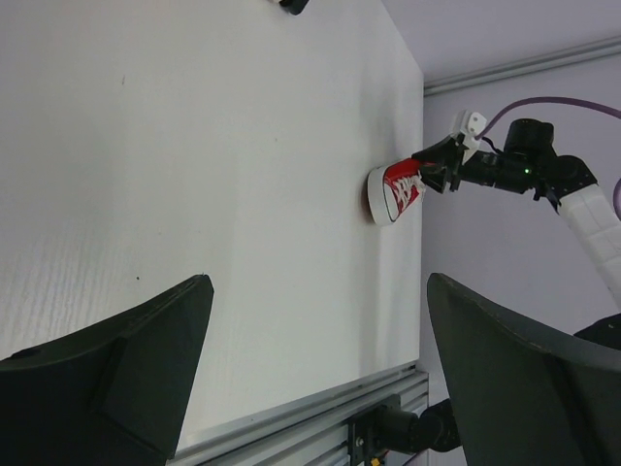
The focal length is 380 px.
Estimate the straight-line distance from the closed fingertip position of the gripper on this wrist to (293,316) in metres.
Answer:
0.314

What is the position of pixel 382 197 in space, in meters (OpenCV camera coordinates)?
(0.109, -0.058, 0.616)

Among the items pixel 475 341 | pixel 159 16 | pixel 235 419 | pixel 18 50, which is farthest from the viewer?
pixel 235 419

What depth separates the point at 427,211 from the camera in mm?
962

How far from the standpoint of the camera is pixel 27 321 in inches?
8.80

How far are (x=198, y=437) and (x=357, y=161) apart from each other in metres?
0.443

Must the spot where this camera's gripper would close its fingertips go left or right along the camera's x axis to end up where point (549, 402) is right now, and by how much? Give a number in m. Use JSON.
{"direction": "right", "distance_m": 0.042}

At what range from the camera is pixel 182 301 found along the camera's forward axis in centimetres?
11.9

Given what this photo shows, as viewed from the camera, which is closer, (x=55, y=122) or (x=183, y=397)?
(x=183, y=397)

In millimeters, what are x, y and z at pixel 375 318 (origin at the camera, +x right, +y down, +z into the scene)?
(103, 148, 657)

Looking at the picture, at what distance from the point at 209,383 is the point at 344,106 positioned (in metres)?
0.433

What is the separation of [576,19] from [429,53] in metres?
0.291

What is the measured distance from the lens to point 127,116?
0.280m

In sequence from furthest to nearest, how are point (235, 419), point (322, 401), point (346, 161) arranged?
point (346, 161), point (322, 401), point (235, 419)

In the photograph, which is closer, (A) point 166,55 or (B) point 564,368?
(B) point 564,368

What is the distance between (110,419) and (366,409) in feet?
1.935

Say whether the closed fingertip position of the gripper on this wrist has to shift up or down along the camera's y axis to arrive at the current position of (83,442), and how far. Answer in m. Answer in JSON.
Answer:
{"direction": "down", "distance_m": 0.021}

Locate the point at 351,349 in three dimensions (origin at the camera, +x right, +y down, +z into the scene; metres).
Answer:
(0.055, 0.177, 0.577)

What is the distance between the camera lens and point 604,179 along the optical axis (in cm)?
78.5

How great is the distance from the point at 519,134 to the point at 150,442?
0.674 m

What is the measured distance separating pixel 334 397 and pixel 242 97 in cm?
41.0

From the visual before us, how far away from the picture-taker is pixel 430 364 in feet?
2.953

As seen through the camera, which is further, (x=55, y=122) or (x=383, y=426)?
(x=383, y=426)

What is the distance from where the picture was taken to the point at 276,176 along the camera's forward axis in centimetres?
43.2

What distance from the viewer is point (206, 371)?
338 millimetres

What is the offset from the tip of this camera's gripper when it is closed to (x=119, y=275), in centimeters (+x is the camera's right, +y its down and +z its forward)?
(-14.3, 1.1, 12.4)

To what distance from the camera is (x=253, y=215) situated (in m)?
0.397
